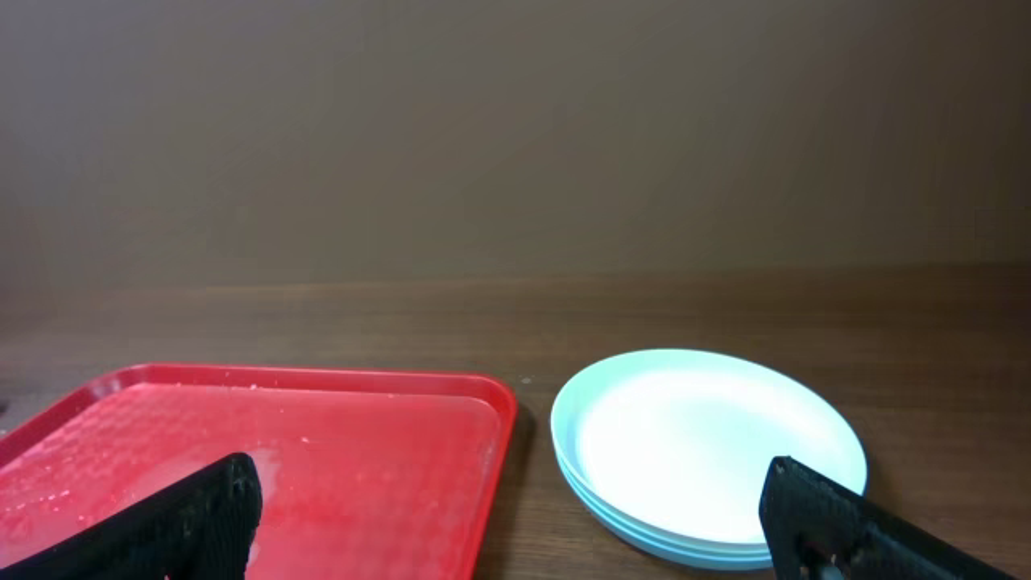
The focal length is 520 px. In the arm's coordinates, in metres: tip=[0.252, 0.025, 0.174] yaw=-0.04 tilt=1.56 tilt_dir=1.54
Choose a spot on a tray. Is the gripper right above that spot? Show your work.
Tray: pixel (374, 443)
Going straight down, the gripper lands: below the picture
Gap right in the picture ≈ -0.120 m
Gap up in the picture ≈ 0.227 m
Picture right, in the arm's axes = (cos(yaw), sin(yaw)) = (cos(-0.04), sin(-0.04)) = (0.999, -0.040)
Picture up, in the arm's axes = (-sin(yaw), cos(yaw)) = (0.040, 0.999)
Move = gap right × picture right + gap up × picture up = -0.120 × (0.999, -0.040) + 0.227 × (0.040, 0.999) = (-0.111, 0.232) m
New position = tip + move = (0.252, 0.025) + (-0.111, 0.232) = (0.141, 0.257) m
Distance to move = √((-0.111)² + 0.232²) = 0.257 m
Lined up (within 0.02 m)? 0.257 ≥ 0.02, so no
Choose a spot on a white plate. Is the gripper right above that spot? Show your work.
White plate: pixel (674, 419)
Going straight down, the gripper lands: below the picture
Gap right in the picture ≈ 0.098 m
Gap up in the picture ≈ 0.225 m
Picture right, in the arm's axes = (cos(yaw), sin(yaw)) = (cos(-0.04), sin(-0.04)) = (0.999, -0.040)
Picture up, in the arm's axes = (-sin(yaw), cos(yaw)) = (0.040, 0.999)
Move = gap right × picture right + gap up × picture up = 0.098 × (0.999, -0.040) + 0.225 × (0.040, 0.999) = (0.107, 0.221) m
New position = tip + move = (0.252, 0.025) + (0.107, 0.221) = (0.359, 0.246) m
Distance to move = √(0.107² + 0.221²) = 0.246 m
Lined up (within 0.02 m)? 0.246 ≥ 0.02, so no
